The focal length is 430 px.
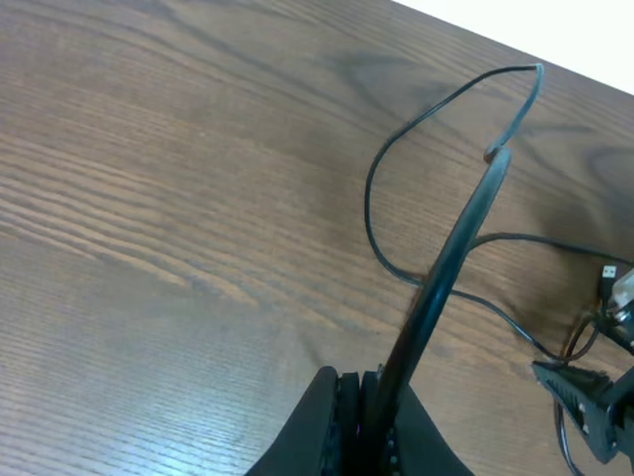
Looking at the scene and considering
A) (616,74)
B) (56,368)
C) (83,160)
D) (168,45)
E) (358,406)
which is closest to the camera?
(358,406)

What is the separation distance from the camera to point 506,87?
1.490 ft

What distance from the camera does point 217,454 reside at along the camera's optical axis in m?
0.355

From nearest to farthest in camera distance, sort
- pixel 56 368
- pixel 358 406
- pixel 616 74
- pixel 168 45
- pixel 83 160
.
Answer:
pixel 358 406, pixel 56 368, pixel 83 160, pixel 168 45, pixel 616 74

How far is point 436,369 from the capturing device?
1.262ft

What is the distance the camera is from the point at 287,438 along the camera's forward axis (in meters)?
0.064

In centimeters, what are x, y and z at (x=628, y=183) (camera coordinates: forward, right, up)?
(44.6, 34.9, 6.2)

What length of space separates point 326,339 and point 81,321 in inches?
7.93

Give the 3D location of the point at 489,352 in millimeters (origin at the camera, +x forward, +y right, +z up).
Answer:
(392, 164, -109)

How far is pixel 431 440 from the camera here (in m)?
0.061

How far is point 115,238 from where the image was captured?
1.255 ft

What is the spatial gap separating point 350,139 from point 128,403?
30.1 cm

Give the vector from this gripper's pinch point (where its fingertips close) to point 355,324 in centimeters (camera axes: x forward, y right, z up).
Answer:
(29.2, 2.7, -4.4)

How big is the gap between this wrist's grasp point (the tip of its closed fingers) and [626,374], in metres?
0.260

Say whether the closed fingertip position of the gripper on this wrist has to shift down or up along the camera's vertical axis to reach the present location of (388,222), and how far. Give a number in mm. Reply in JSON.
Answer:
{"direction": "up", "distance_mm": 48}

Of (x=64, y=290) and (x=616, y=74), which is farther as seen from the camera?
(x=616, y=74)

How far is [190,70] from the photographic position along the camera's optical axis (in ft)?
1.383

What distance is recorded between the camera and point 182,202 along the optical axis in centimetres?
39.4

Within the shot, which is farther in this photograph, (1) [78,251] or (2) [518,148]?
(2) [518,148]

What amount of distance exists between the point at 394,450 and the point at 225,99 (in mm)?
404

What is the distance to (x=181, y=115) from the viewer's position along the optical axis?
0.411 meters

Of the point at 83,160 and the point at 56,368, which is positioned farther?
the point at 83,160

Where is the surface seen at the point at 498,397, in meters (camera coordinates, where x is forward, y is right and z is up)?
(0.385, 0.170, -0.149)

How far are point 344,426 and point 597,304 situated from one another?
0.443 m

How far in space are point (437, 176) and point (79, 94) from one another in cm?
34.1

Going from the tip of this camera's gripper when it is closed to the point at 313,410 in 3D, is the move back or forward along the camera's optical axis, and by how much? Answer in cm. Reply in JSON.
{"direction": "back", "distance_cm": 2.3}

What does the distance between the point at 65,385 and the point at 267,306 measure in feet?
0.547
